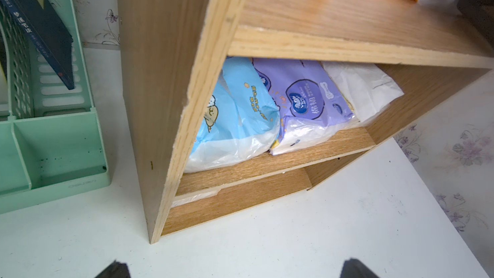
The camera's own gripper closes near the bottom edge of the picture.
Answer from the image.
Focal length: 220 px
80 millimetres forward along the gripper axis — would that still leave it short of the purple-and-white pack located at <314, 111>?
yes
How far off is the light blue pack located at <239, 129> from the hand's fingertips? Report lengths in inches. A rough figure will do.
The light blue pack located at <239, 129> is 4 inches away.
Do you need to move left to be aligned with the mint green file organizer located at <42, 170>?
yes
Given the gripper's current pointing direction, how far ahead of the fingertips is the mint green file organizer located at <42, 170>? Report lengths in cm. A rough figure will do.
It's 20 centimetres.
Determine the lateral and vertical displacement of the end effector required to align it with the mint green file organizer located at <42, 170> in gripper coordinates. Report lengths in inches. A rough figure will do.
To center the mint green file organizer located at <42, 170> on the tool axis, the gripper moves 11 inches left and 3 inches down.
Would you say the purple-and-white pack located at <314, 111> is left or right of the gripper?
Looks like right.
